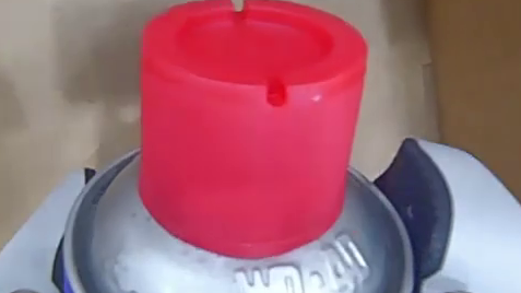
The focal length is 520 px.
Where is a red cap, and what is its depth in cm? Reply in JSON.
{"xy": [247, 124], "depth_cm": 6.4}
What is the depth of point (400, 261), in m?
0.087
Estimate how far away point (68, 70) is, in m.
0.213
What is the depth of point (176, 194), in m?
0.075
